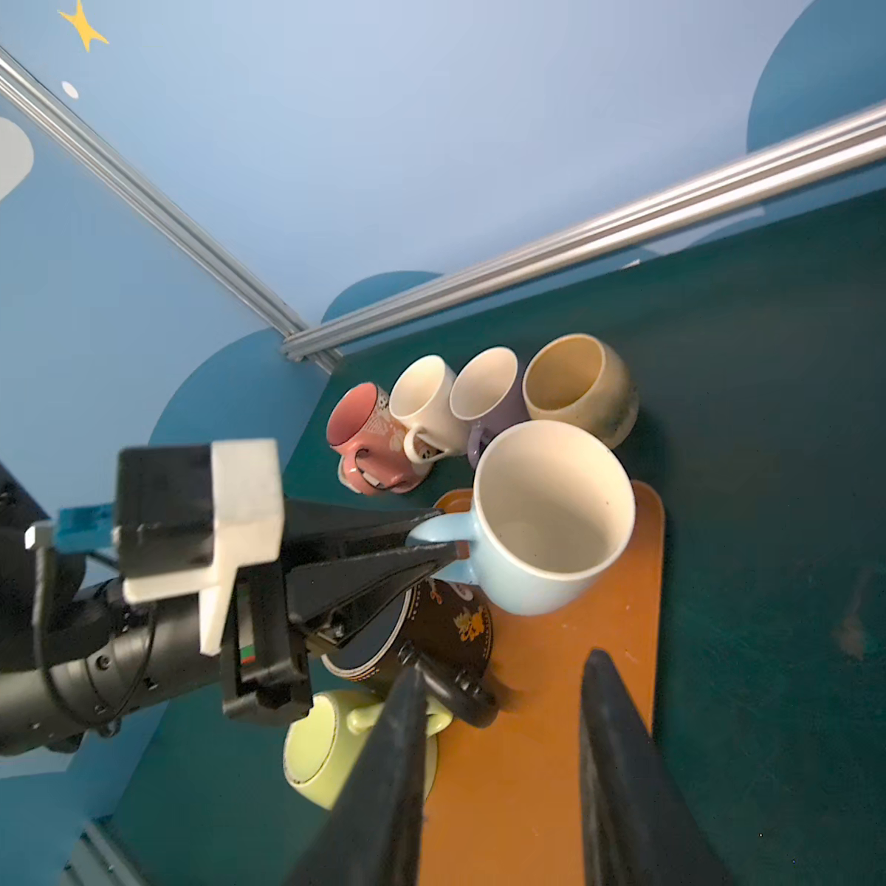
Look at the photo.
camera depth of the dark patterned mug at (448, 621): 416 millimeters.
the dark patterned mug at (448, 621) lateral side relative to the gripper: Left.
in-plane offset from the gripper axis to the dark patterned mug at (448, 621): 25 millimeters left / 243 millimeters down.
